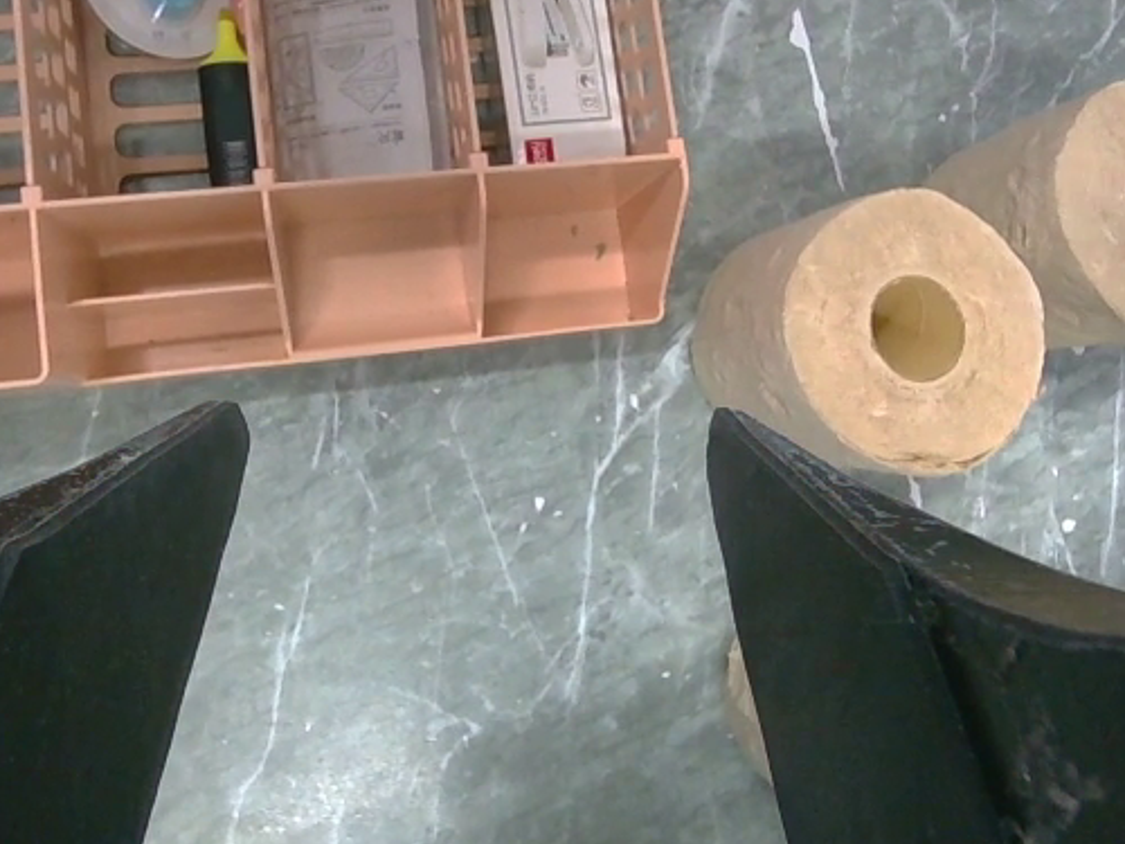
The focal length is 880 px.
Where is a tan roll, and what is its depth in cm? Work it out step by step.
Position in the image: (811, 316)
Edge pixels: (733, 252), (1031, 401)
Apparent span = √((1031 − 733)² + (401 − 252)²) = 333 px
True span ≈ 13.6 cm
Depth = focal length × true span ÷ apparent span = 880 × 13.6 ÷ 333 = 35.9 cm
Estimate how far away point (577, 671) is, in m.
0.41
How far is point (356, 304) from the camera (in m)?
0.38
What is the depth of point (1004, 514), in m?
0.46
